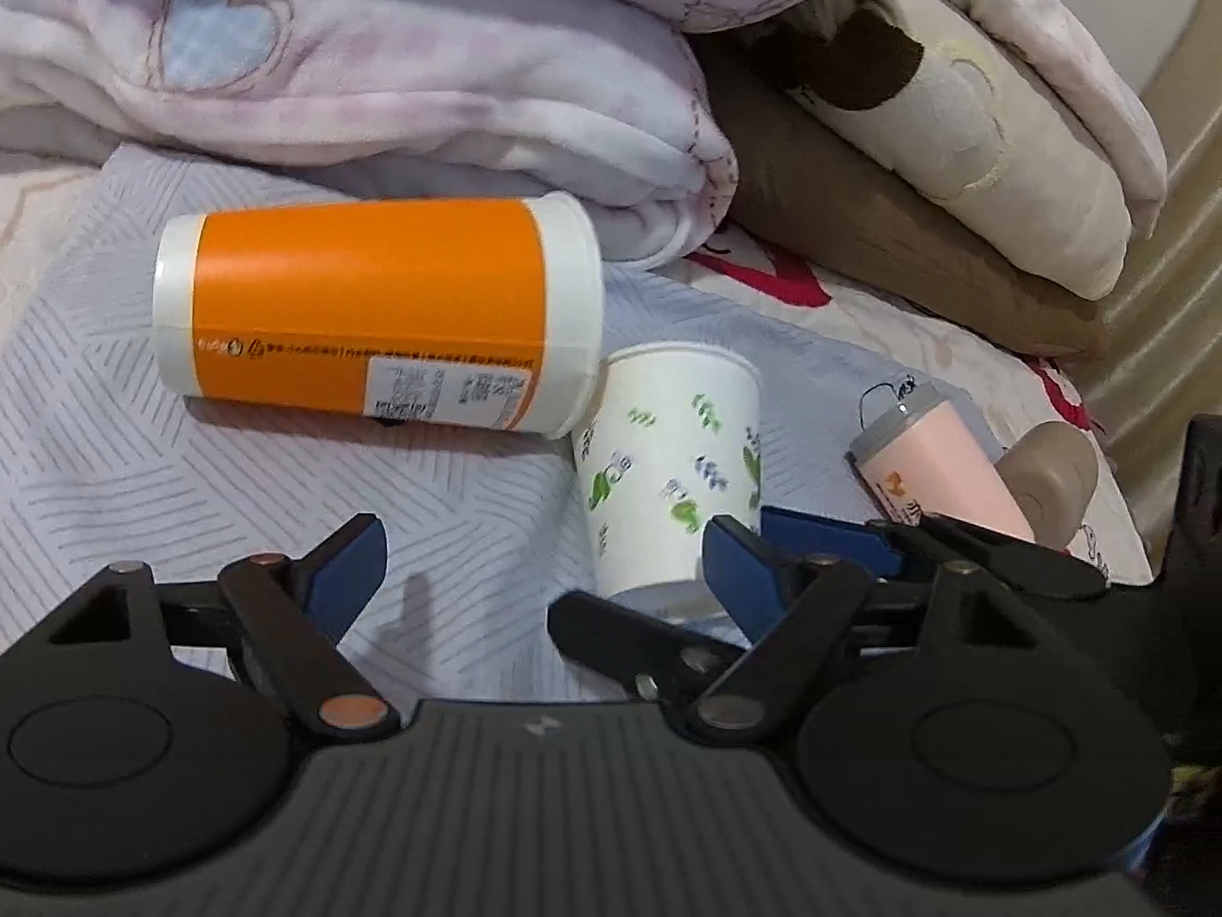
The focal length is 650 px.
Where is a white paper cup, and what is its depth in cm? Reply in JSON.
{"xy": [665, 468], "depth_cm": 19.0}
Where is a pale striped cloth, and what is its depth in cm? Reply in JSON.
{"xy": [99, 490], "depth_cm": 16.2}
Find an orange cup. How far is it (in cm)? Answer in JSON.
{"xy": [380, 313], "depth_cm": 17.3}
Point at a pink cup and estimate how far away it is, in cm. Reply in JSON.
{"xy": [938, 468], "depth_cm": 26.2}
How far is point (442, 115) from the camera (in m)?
0.252
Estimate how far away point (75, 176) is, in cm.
24.4
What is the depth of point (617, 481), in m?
0.198
